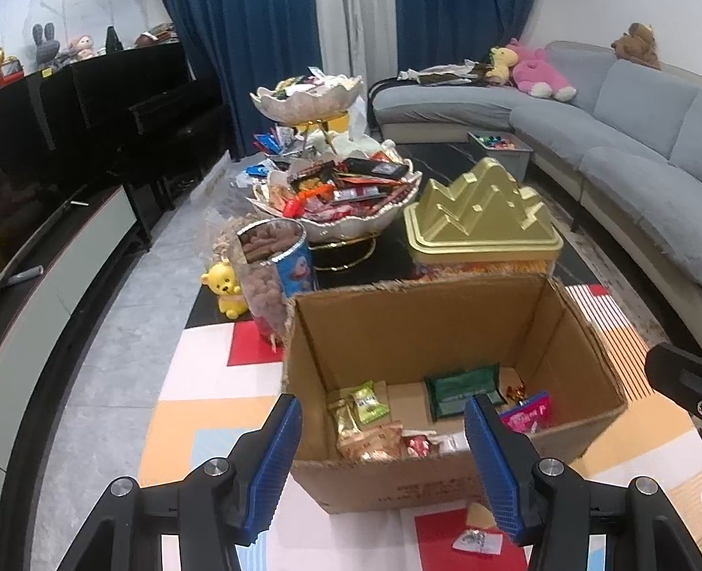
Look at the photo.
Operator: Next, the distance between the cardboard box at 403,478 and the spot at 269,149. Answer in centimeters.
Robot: Straight line: 86 centimeters.
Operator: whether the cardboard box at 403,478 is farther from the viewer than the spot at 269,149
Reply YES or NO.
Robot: NO.
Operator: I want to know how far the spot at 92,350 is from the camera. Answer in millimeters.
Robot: Its depth is about 1089 millimeters.
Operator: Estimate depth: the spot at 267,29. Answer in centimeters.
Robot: I'd estimate 191 centimeters.
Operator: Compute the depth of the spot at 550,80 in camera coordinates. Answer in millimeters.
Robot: About 1658 millimeters.
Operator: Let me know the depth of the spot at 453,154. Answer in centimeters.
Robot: The camera is 93 centimeters from the spot at 453,154.
